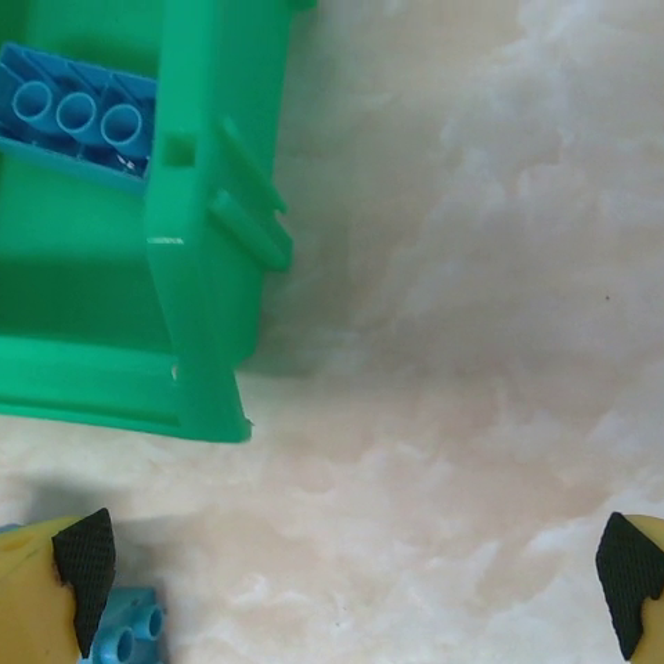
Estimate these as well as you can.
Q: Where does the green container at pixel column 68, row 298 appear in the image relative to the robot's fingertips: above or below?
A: In the image, the green container at pixel column 68, row 298 is above the robot's fingertips.
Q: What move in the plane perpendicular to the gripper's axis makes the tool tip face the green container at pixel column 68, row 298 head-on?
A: Before approaching the green container, the arm must first move 9.5 cm left and 0.5 cm up.
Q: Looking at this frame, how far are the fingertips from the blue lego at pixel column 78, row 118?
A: Distance from the fingertips to the blue lego at pixel column 78, row 118: 16.3 cm.
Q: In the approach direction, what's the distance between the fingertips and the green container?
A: Depth-wise, along the approach, the green container lies in front of the fingers by 10.2 cm.
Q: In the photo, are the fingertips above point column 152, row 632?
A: Yes.
